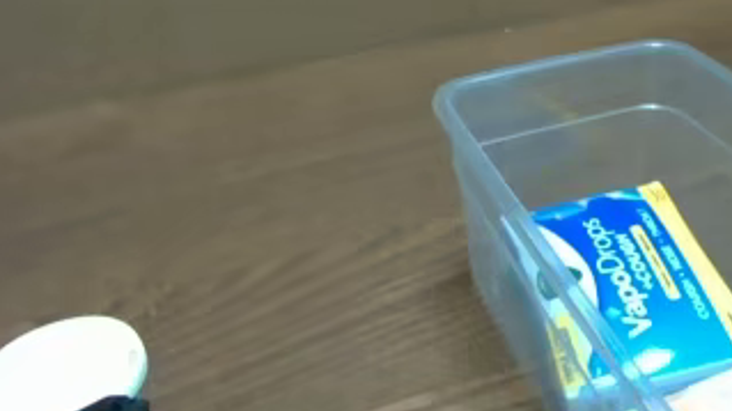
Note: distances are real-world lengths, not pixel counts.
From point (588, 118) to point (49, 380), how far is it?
26.2cm

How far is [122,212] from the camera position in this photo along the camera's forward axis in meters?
0.469

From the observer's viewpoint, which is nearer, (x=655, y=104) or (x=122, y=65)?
(x=655, y=104)

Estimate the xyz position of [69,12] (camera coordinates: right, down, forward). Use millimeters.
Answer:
(-204, -137, 567)

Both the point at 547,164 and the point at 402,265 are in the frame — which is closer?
the point at 547,164

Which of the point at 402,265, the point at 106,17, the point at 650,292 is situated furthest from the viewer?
the point at 106,17

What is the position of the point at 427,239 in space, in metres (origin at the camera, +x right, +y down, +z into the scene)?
(0.035, 0.018, 0.403)

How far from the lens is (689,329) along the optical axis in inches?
10.72

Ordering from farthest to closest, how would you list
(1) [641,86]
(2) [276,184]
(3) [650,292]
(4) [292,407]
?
1. (2) [276,184]
2. (1) [641,86]
3. (4) [292,407]
4. (3) [650,292]

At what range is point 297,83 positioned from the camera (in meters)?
0.587

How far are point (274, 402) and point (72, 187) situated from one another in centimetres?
24.3

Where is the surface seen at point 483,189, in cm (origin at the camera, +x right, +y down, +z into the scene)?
(4.6, -0.6, 28.4)

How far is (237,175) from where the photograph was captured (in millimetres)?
486

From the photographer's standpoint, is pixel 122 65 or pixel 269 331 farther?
pixel 122 65

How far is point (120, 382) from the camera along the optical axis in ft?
0.540

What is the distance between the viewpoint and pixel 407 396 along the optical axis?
31.9 cm

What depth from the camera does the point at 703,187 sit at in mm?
360

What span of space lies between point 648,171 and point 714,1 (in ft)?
1.136

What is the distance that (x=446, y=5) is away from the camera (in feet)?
2.022

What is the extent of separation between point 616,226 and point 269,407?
0.169 meters

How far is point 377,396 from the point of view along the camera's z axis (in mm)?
322

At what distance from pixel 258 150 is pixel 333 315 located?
177mm

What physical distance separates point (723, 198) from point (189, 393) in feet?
0.876
